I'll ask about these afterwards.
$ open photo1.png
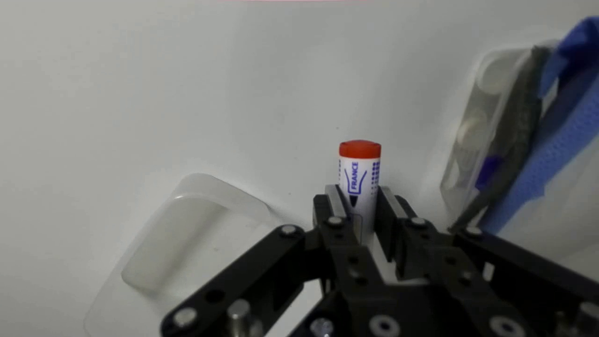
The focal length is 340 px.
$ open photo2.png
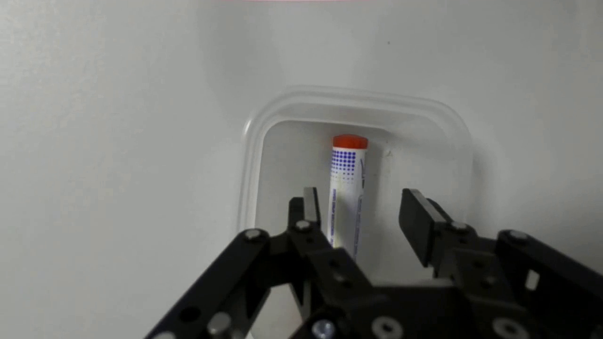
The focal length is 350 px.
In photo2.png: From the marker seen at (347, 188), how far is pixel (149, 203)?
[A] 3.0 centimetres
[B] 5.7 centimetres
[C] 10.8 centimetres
[C]
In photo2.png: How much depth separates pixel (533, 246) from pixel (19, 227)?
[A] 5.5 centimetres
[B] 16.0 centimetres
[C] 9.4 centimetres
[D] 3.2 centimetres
[A]
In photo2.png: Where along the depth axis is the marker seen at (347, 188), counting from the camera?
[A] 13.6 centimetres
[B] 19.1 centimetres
[B]
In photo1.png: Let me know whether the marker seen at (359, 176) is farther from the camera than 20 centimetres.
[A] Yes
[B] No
[B]
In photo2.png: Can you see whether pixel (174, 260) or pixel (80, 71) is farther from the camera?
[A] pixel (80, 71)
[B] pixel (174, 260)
[B]
